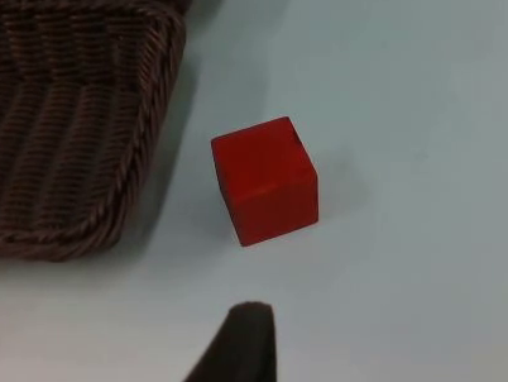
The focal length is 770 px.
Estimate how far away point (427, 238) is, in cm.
45.5
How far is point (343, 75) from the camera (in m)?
0.546
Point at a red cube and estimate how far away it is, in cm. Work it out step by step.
Position in the image: (266, 172)
Edge pixels: (251, 128), (284, 233)
Apparent size = sqrt((284 - 251)**2 + (233 - 128)**2) = 110 px
Actual size ~ 6.5 cm
Depth = focal length * actual size / apparent size = 770 * 6.5 / 110 = 45.5 cm
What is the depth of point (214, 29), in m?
0.583
